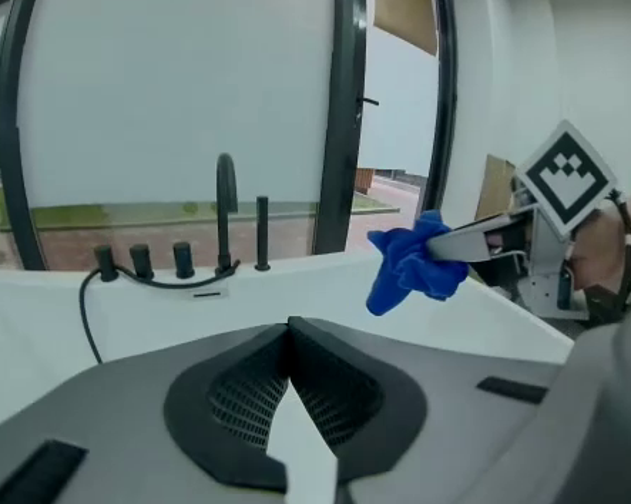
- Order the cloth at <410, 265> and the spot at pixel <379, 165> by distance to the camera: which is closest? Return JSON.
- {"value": "cloth at <410, 265>"}
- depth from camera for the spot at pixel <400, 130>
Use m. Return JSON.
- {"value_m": 1.067}
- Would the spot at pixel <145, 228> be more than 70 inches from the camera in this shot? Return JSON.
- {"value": false}
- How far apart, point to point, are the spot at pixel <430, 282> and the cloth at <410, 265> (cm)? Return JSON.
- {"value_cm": 2.9}
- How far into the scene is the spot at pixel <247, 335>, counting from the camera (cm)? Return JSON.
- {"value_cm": 9.4}
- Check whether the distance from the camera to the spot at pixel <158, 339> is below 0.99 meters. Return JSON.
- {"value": true}
